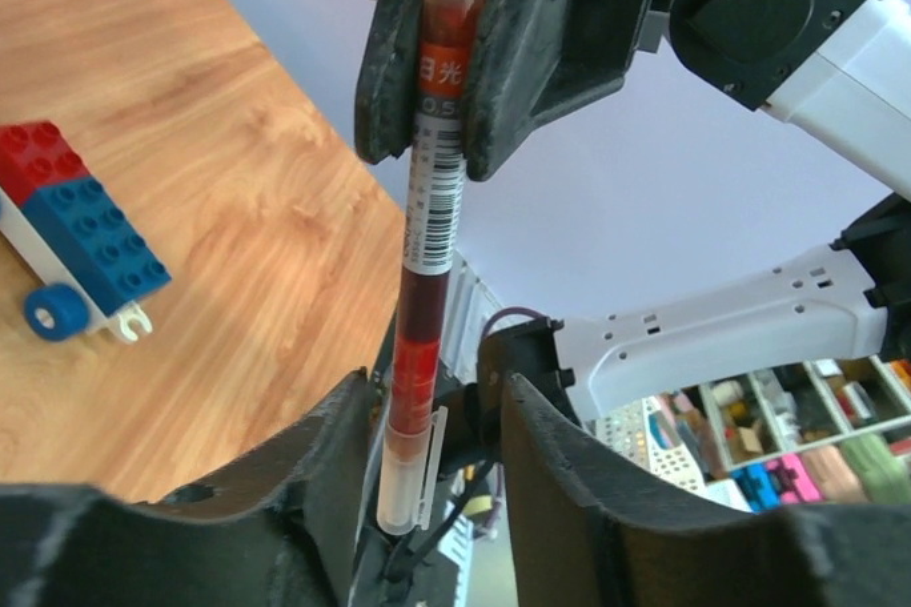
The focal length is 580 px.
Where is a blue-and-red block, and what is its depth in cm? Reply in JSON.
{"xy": [25, 153], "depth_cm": 26.1}
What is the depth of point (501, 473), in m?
0.545
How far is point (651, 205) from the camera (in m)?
0.655
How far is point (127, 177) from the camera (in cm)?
36.1
